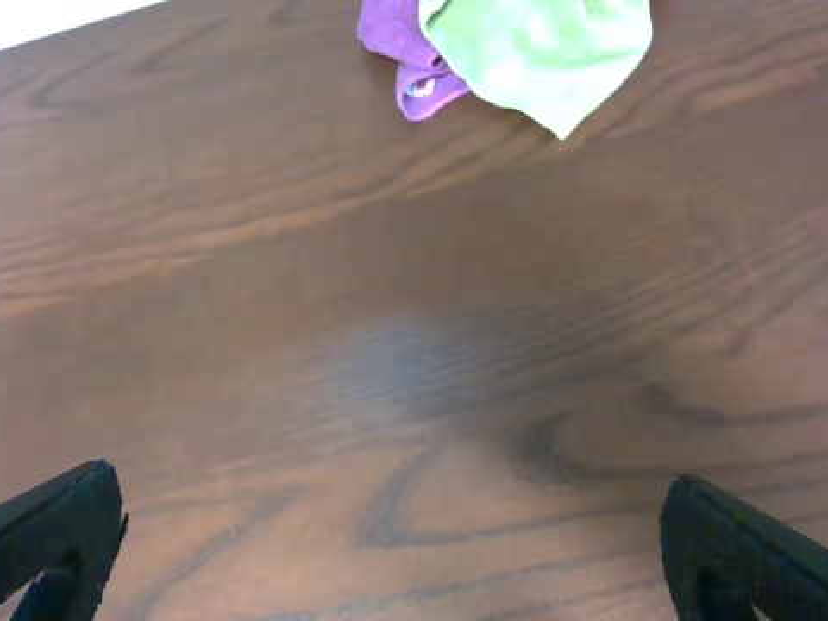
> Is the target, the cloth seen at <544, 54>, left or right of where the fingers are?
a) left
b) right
b
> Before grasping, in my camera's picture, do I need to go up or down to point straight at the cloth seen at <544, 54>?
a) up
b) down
a
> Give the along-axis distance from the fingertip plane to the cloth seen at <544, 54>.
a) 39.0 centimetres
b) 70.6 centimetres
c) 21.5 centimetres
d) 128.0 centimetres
a
